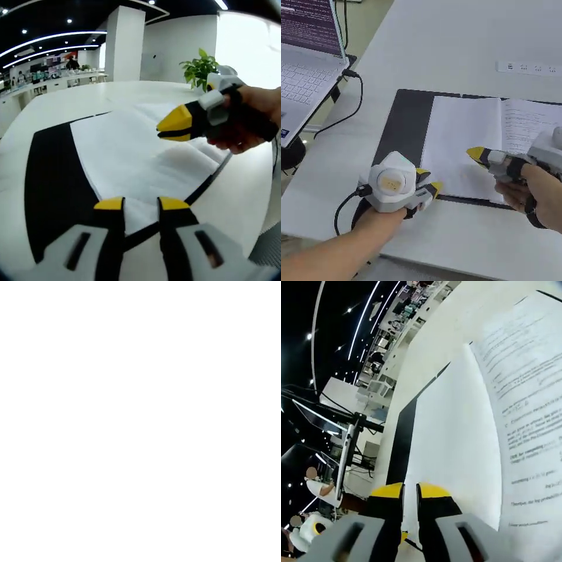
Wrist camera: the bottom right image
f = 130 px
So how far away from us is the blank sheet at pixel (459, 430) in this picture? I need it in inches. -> It's about 6 inches away.
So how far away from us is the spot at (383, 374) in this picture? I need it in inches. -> It's about 112 inches away.
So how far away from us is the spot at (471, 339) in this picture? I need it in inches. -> It's about 8 inches away.
